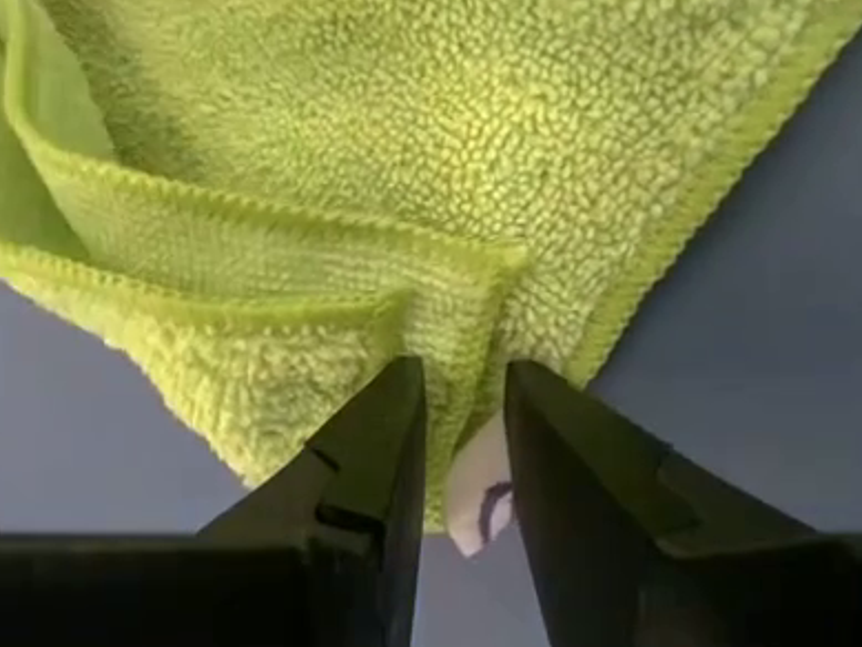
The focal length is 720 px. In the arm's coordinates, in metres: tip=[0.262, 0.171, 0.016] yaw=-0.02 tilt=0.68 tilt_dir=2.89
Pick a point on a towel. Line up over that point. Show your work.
Towel: at (362, 107)
Where the gripper would land: (482, 377)
Offset right in the picture ≈ -0.027 m
Offset up in the picture ≈ 0.041 m
Picture right, in the arm's axes = (cos(yaw), sin(yaw)) = (cos(-0.02), sin(-0.02)) = (1.000, -0.020)
Picture up, in the arm's axes = (-sin(yaw), cos(yaw)) = (0.020, 1.000)
Move = offset right · picture right + offset up · picture up = -0.027 · (1.000, -0.020) + 0.041 · (0.020, 1.000) = (-0.026, 0.042) m
New position = tip + move = (0.262, 0.171) + (-0.026, 0.042) = (0.236, 0.213) m
Length of the move = √((-0.026)² + 0.042²) = 0.049 m
Lined up to begin with (within 0.02 m)? 0.049 ≥ 0.02, so no
